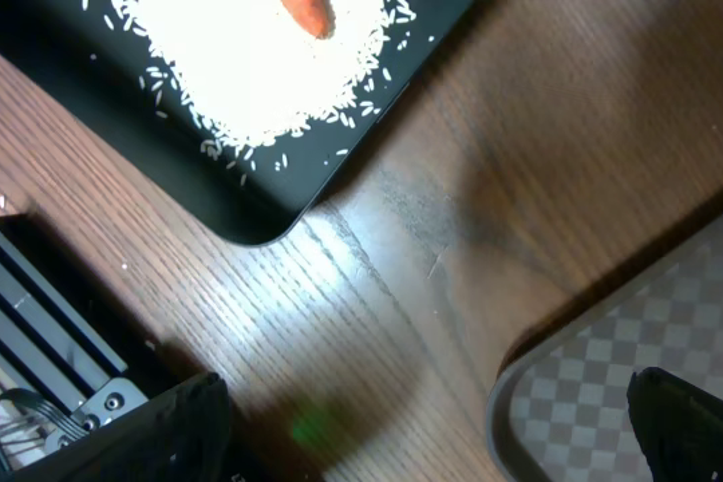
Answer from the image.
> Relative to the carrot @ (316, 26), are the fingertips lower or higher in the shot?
Lower.
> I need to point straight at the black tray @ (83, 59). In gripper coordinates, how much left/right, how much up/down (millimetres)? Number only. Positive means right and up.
[-173, 59]
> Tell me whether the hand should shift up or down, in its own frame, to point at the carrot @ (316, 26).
up
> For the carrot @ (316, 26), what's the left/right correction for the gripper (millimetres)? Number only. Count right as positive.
-49
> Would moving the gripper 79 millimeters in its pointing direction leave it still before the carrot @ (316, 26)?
Yes.
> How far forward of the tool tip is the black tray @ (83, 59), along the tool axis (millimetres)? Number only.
166
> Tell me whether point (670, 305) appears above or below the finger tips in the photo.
Above.
